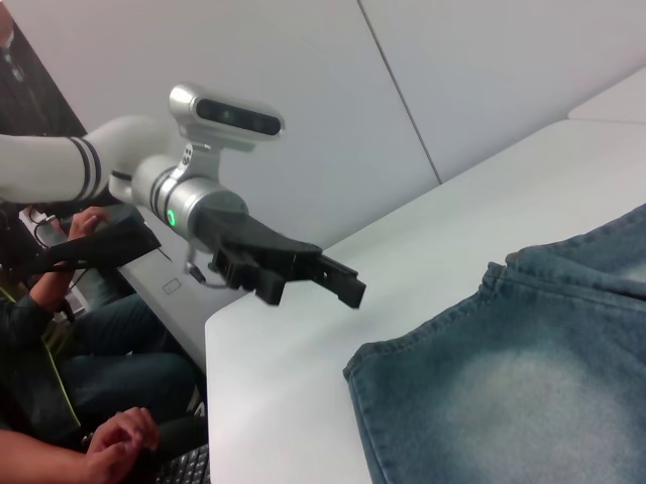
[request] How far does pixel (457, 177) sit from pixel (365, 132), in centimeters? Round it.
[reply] 15 centimeters
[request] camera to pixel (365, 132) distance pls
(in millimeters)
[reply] 862 millimeters
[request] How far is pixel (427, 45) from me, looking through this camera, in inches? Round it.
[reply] 33 inches
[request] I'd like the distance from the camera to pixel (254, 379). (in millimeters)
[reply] 628 millimeters
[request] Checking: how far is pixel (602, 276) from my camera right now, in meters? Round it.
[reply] 0.47 meters
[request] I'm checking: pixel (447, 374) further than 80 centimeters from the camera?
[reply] no
